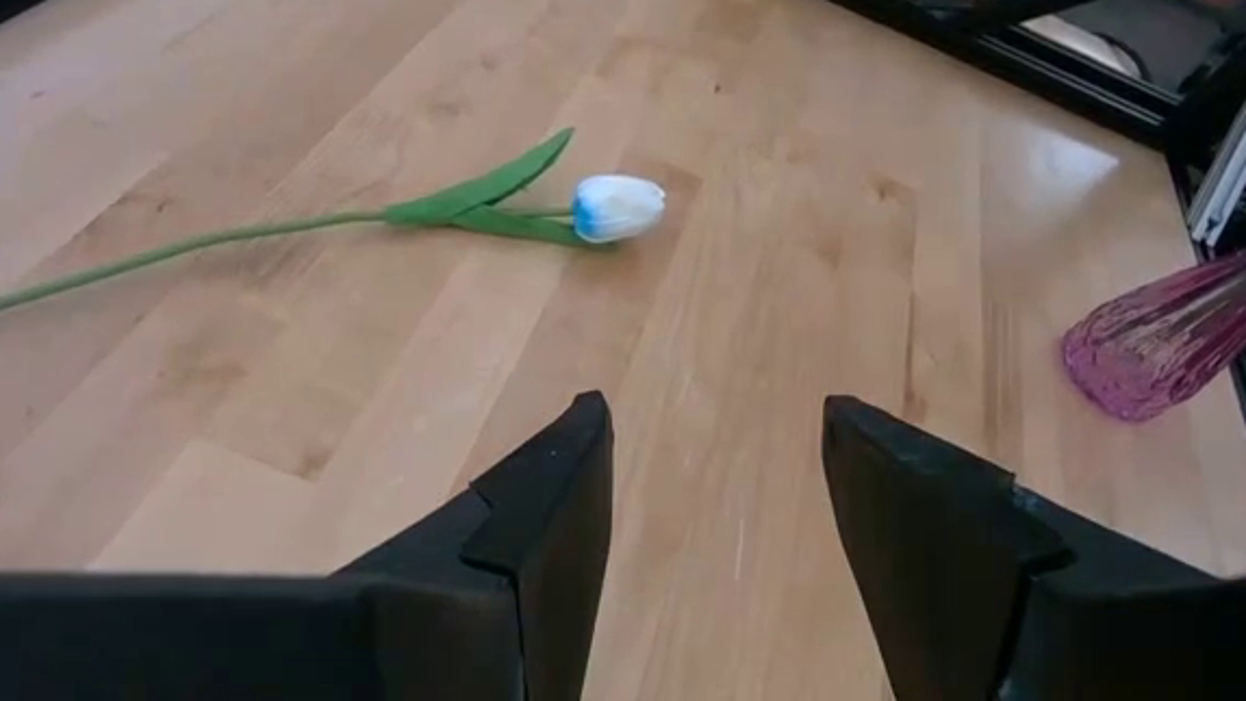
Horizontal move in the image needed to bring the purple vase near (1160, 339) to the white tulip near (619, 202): left.
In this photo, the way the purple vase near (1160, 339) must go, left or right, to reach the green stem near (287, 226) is left.
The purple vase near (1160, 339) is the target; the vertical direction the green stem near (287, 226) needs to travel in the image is down.
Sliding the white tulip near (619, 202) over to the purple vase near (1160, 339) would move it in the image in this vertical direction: down.
